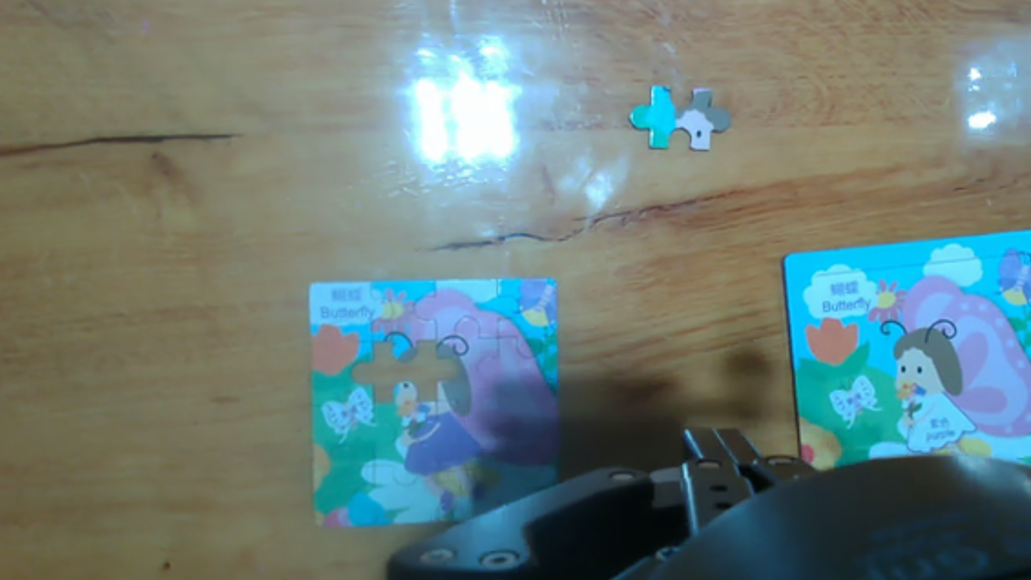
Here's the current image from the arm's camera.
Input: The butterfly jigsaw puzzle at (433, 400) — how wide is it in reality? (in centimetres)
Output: 11.9 centimetres
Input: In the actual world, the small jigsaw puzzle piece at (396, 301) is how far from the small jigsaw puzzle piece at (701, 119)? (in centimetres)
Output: 17.9 centimetres
